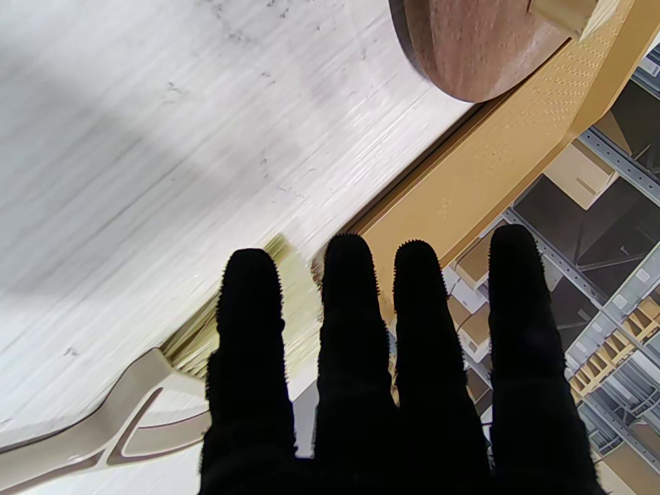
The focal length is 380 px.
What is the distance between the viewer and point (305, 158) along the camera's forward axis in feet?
0.511

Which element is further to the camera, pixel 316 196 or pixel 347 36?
pixel 316 196

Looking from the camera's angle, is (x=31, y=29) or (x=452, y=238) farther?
(x=452, y=238)

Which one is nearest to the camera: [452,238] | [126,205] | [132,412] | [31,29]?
[31,29]

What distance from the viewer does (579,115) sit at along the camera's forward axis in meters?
0.369

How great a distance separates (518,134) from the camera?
29.9 cm

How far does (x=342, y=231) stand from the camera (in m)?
0.223

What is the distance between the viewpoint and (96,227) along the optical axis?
119 mm

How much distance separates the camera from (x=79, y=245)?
12.0 centimetres

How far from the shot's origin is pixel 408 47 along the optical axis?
0.146 m

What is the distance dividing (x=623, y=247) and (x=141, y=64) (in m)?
0.576

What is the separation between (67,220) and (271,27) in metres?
0.078

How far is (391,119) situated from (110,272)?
0.130 meters

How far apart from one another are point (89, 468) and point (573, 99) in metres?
0.435

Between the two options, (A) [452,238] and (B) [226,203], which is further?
(A) [452,238]

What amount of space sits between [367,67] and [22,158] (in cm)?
10.8

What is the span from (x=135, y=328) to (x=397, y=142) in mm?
147

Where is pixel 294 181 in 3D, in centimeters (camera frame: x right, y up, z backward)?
(-1.4, 2.8, -16.1)

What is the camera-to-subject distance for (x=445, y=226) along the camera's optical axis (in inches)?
13.49

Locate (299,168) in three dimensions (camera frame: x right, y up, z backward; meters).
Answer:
(-0.012, 0.033, -0.157)

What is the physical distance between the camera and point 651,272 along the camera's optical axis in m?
0.448

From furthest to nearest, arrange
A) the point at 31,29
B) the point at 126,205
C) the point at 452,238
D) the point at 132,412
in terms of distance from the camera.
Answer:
the point at 452,238, the point at 132,412, the point at 126,205, the point at 31,29

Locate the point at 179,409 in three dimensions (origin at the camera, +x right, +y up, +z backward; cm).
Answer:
(-8.5, -9.3, -22.6)
